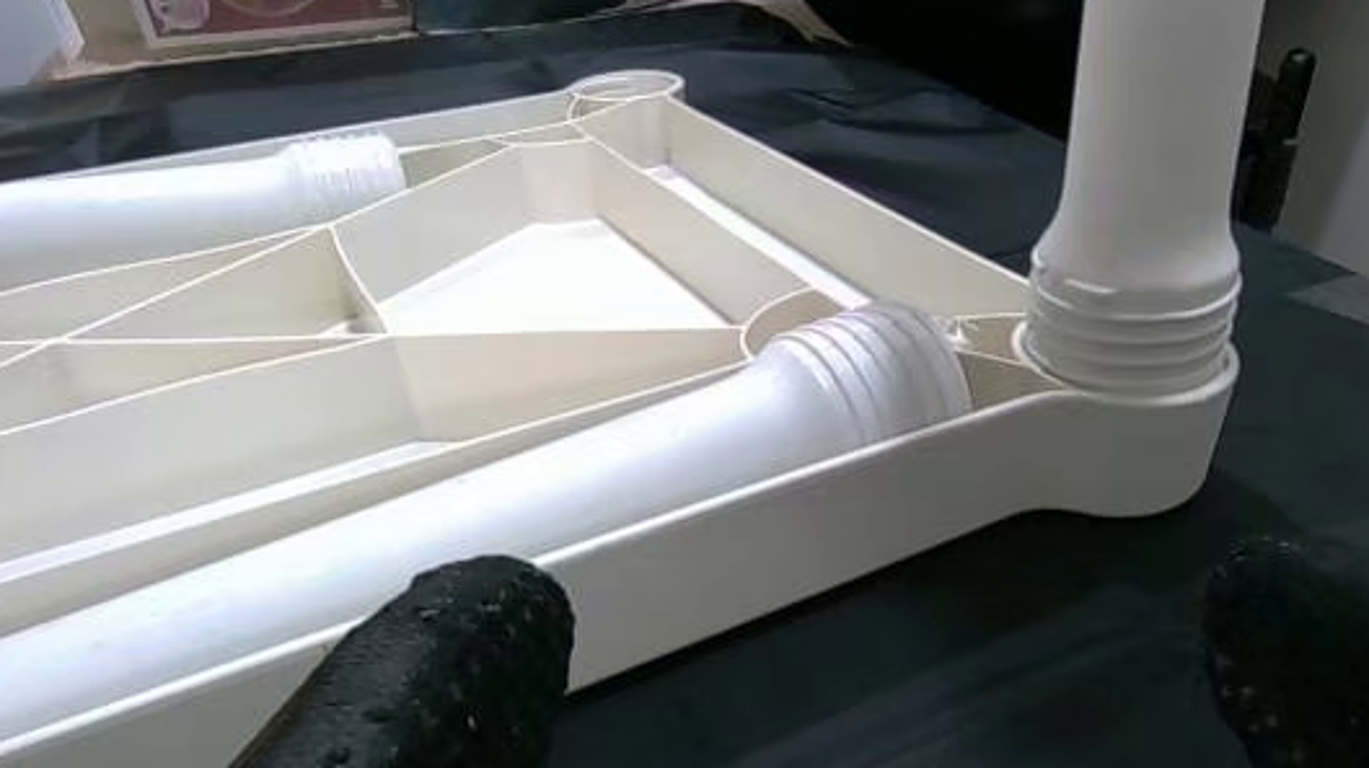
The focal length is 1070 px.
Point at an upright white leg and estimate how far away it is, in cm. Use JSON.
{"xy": [1152, 84], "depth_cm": 22.0}
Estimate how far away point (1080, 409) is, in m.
0.238
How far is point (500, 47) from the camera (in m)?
0.664
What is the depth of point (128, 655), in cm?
17.4
